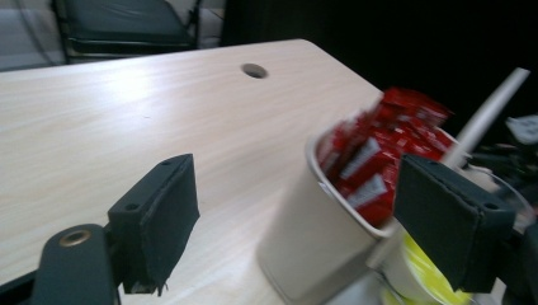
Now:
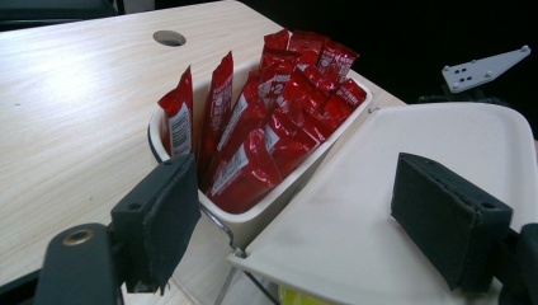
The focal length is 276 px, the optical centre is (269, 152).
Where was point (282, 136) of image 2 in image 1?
hidden
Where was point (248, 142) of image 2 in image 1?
[386, 178]
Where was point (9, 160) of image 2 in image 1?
[143, 162]
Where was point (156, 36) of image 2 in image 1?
[244, 68]
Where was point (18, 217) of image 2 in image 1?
hidden
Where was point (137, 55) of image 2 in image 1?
[230, 83]
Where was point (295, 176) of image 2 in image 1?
hidden
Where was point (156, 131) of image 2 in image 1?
[314, 160]
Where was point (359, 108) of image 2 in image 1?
[448, 155]
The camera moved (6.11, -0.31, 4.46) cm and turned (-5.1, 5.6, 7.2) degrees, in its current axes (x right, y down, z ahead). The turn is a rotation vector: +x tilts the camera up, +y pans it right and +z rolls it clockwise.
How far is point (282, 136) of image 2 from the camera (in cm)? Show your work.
Same point in image 1: hidden, so can't triangulate
Depth ≈ 13.2 cm
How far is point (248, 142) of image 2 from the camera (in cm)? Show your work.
Same point in image 1: (386, 178)
Lens distortion: small
Corrected for the turn = (386, 178) rotated by (5.1, -5.6, -7.2) degrees = (356, 140)
Disparity in x = 356 − 248 = 108 px
Pixels from centre = 356 − 269 = 87 px
Depth = (focal length × move right − pixels from centre × move ahead) / disparity = (276 × 6.11 − 87 × 4.46) / 108 = (1686.36 − 388.02) / 108 = 1298.34 / 108 = 12.0 cm
